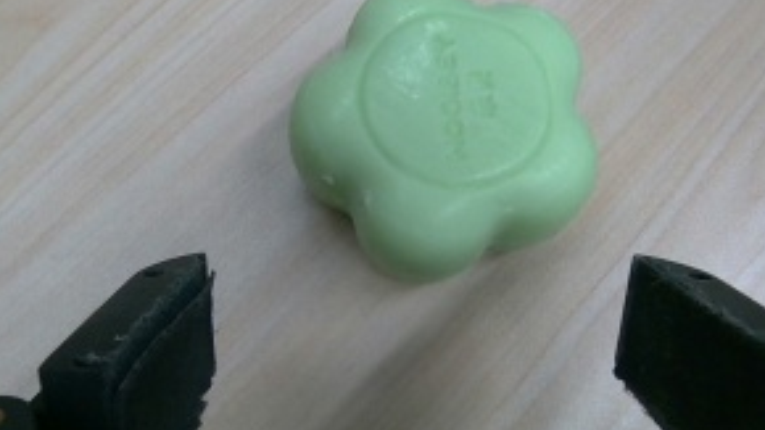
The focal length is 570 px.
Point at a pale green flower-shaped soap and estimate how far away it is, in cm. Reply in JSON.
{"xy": [441, 138], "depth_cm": 11.0}
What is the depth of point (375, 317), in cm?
13.8
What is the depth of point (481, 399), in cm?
13.5
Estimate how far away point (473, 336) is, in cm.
13.8
